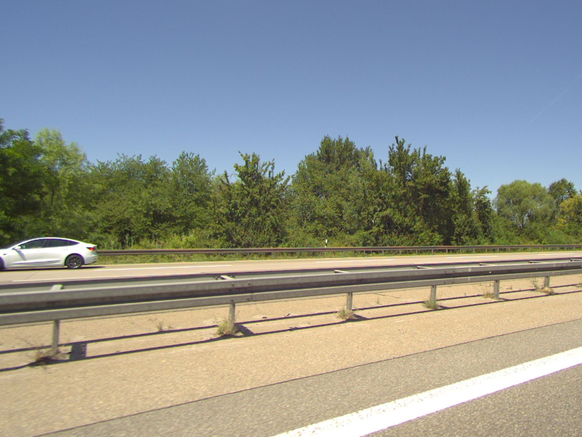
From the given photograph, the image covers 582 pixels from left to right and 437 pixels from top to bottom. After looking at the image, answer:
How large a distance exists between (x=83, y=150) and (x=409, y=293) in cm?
2550

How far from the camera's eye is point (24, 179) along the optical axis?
26.0 metres

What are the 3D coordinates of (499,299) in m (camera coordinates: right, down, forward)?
(4.34, 1.61, 7.62)

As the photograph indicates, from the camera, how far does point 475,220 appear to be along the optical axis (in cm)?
4110

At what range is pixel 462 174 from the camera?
4225cm

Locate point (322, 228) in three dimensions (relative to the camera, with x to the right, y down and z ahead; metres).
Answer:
(4.70, 1.40, 55.70)

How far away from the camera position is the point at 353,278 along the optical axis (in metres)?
5.93

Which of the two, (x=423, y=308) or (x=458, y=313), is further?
(x=423, y=308)

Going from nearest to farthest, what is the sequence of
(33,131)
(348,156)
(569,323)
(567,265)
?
(569,323), (567,265), (33,131), (348,156)

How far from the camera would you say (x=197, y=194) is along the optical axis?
180ft

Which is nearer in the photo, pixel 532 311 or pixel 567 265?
pixel 532 311

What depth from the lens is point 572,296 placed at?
8075 mm

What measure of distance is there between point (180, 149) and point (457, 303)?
5088 centimetres

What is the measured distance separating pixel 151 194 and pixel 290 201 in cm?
1972

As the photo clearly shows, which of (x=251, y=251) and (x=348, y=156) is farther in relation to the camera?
(x=348, y=156)

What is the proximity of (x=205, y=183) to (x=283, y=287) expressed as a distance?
50.3m

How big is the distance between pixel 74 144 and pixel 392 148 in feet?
88.2

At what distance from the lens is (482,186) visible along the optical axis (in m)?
41.6

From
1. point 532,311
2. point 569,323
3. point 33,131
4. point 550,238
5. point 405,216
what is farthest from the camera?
point 550,238

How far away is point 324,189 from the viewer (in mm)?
60562

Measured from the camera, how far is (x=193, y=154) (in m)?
54.2

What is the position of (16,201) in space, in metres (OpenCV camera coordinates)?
(-16.40, -0.96, 24.03)

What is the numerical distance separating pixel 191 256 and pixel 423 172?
2340 cm
